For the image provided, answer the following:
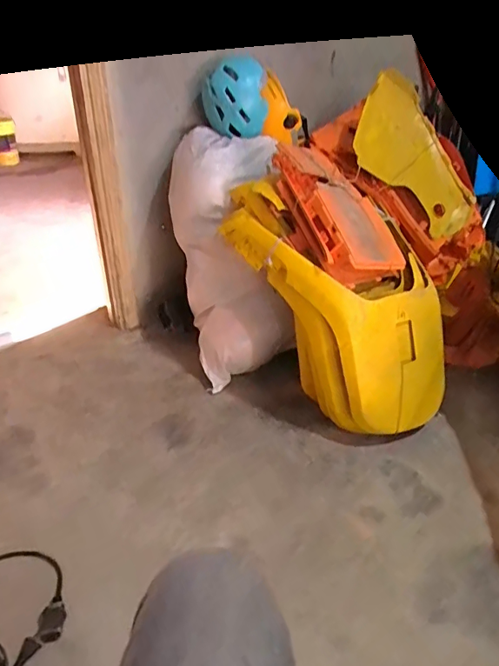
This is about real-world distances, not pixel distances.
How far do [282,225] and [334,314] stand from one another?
1.044 feet

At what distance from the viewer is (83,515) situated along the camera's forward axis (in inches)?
44.66

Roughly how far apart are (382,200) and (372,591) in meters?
1.113

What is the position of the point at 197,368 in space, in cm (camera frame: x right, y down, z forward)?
(-17.1, 11.6, 168.1)

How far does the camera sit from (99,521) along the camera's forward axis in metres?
1.122

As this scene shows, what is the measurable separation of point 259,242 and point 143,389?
65.3cm

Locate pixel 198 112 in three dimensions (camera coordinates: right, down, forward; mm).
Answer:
(-206, -891, 2055)

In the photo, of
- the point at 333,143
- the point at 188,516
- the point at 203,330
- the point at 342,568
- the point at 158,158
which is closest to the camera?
the point at 342,568

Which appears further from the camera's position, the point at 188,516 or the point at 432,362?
the point at 432,362

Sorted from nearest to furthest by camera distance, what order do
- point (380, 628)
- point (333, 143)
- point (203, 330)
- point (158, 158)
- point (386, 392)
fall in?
point (380, 628) → point (386, 392) → point (203, 330) → point (333, 143) → point (158, 158)

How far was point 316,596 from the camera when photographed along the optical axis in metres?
0.989

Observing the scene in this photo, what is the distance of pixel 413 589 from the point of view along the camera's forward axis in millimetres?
982

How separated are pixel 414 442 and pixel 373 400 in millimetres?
196

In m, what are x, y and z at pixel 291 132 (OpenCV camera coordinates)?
(0.140, -0.667, 1.692)

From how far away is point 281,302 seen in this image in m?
1.482

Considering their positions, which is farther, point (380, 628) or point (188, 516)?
point (188, 516)

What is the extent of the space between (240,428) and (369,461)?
0.348 metres

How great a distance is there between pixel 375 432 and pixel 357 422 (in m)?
0.053

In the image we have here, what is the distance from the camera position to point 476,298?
1.624 metres

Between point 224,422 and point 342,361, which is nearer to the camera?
point 342,361

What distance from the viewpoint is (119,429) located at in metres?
1.458

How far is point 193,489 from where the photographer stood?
47.93 inches

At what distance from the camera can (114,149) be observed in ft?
6.487
